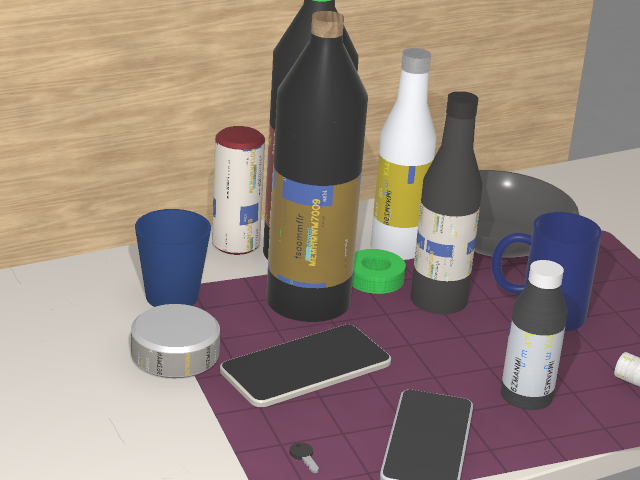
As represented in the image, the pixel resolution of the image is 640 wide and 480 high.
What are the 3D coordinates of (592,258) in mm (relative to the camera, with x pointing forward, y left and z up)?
(1451, -274, -19)

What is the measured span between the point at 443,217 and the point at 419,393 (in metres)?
0.19

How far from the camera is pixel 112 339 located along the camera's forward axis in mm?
1416

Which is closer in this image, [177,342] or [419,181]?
[177,342]

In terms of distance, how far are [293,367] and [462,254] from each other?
219 mm

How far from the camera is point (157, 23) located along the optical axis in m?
1.75

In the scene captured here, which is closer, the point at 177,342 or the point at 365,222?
the point at 177,342

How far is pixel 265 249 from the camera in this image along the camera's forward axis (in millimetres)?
1573

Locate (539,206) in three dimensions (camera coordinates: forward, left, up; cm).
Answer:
(167.6, -25.5, 3.9)

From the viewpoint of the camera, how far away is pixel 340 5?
1.86 m

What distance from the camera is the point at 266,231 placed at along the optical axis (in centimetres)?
156.2

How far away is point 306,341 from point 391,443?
17.6 centimetres

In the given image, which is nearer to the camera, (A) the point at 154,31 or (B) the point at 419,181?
(B) the point at 419,181

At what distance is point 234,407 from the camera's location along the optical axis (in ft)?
4.36

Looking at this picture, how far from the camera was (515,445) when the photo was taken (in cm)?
130.5

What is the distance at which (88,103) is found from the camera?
1.75 meters

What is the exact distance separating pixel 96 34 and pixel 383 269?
460 mm

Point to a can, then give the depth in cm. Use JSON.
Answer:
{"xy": [238, 189], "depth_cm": 153.5}
